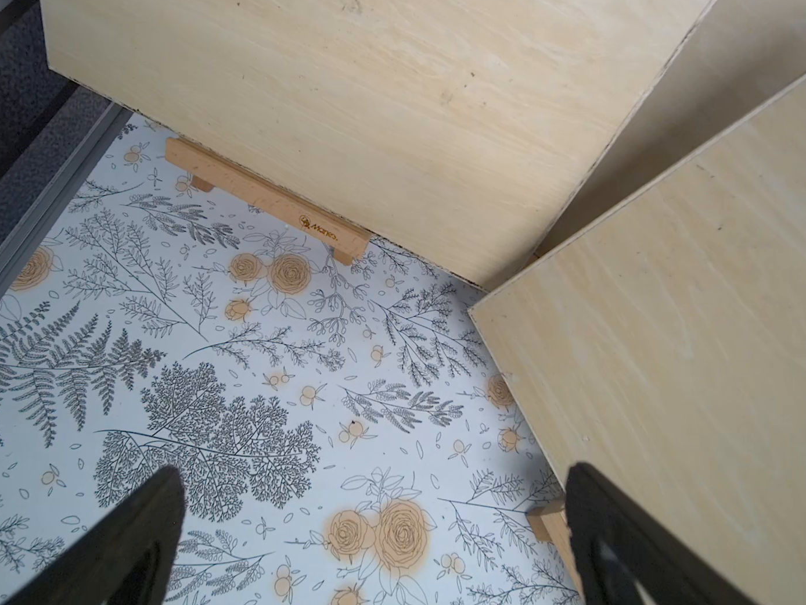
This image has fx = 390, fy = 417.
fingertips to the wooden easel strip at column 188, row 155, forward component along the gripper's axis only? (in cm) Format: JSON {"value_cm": 27.6}
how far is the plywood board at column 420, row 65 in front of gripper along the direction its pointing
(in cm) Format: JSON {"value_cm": 23.3}
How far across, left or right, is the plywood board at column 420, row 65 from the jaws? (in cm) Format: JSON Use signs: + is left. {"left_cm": -3.5}
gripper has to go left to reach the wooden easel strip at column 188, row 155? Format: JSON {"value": true}
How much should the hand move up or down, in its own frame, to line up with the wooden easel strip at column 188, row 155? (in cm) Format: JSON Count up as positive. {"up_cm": 1.0}
